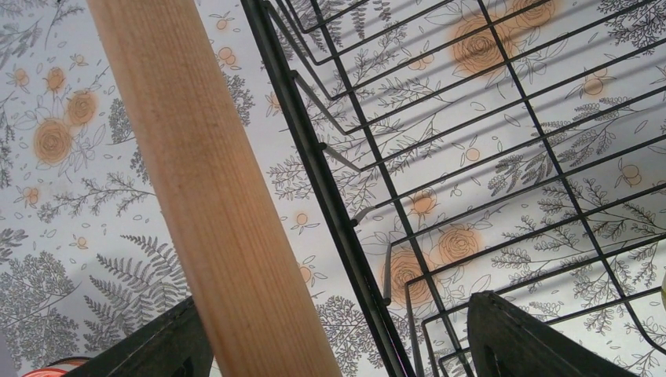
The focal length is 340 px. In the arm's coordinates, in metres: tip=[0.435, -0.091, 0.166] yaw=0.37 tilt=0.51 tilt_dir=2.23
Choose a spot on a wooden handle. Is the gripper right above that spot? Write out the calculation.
Wooden handle: pixel (267, 337)
Going straight down, the gripper lands at: (340, 310)
Error right in the image ≈ -0.009 m
Error up in the image ≈ 0.005 m (measured in the arm's xy plane; from this camera angle, the point appears below the landing spot)
Image right, in the arm's axes = (cos(yaw), sin(yaw)) = (cos(0.37), sin(0.37)) = (0.932, 0.362)
Image up, in the arm's axes = (-sin(yaw), cos(yaw)) = (-0.362, 0.932)
Move = error right * image right + error up * image up = -0.009 * (0.932, 0.362) + 0.005 * (-0.362, 0.932) = (-0.010, 0.001) m
Target = tip + move = (0.435, -0.091) + (-0.010, 0.001) = (0.425, -0.090) m
Length of the move = sqrt((-0.010)^2 + 0.001^2) = 0.010 m
Lined up (within 0.02 m)? 0.010 < 0.02, so yes
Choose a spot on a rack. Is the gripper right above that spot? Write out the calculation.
Rack: pixel (315, 39)
Going straight down, the gripper lands at: (340, 310)
Error right in the image ≈ -0.042 m
Error up in the image ≈ 0.156 m
Image right, in the arm's axes = (cos(yaw), sin(yaw)) = (cos(0.37), sin(0.37)) = (0.932, 0.362)
Image up, in the arm's axes = (-sin(yaw), cos(yaw)) = (-0.362, 0.932)
Move = error right * image right + error up * image up = -0.042 * (0.932, 0.362) + 0.156 * (-0.362, 0.932) = (-0.096, 0.130) m
Target = tip + move = (0.435, -0.091) + (-0.096, 0.130) = (0.339, 0.039) m
Length of the move = sqrt((-0.096)^2 + 0.130^2) = 0.162 m
Lined up (within 0.02 m)? 0.162 >= 0.02, so no
